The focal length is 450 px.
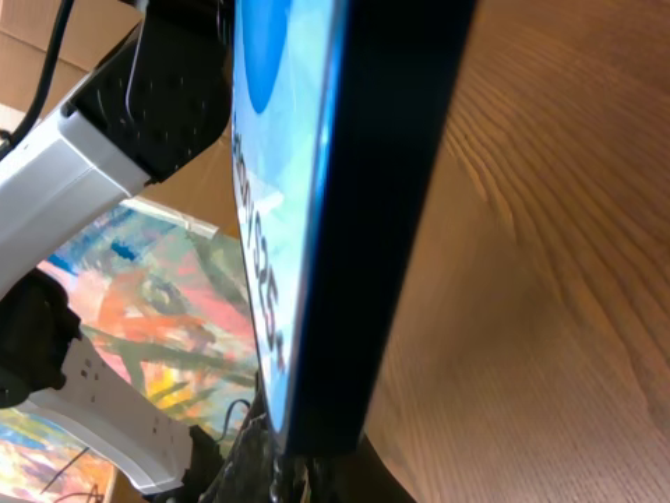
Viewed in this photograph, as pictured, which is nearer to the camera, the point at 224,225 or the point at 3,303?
the point at 3,303

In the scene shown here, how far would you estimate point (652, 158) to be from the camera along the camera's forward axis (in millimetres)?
327

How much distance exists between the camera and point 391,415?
0.453m

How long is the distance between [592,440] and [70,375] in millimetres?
404

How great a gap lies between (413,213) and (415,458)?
1.378 feet

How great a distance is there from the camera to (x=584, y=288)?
1.093ft

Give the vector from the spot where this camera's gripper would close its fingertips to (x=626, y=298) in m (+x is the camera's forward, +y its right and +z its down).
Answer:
(0.213, 0.194, -0.005)

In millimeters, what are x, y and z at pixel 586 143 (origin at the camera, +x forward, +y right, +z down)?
(375, 196, -85)

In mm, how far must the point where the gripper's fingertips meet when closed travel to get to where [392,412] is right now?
384

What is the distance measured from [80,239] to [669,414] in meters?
1.046

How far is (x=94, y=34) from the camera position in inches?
28.18

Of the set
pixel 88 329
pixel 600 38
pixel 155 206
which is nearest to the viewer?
pixel 600 38

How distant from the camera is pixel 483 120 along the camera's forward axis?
49.7cm

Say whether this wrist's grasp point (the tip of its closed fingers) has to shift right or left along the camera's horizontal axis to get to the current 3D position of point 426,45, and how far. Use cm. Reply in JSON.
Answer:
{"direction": "right", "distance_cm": 1.6}

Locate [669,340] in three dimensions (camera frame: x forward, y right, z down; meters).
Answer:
(0.279, 0.190, 0.051)

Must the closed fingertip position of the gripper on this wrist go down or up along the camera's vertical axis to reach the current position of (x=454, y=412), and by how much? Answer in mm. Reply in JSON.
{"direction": "down", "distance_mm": 99}

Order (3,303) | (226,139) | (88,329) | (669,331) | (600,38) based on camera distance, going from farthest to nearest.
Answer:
(88,329), (226,139), (600,38), (3,303), (669,331)

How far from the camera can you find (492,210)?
437mm

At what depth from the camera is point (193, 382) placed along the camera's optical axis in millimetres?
1327

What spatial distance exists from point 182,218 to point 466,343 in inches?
28.81

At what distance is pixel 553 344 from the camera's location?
0.338m

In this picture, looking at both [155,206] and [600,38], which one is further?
[155,206]

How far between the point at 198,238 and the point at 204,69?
830mm

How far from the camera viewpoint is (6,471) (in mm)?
1473

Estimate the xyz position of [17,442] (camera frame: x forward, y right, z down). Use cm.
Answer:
(138.5, -104.9, 63.2)

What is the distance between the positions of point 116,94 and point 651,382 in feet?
1.097

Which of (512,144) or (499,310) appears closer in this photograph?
(499,310)
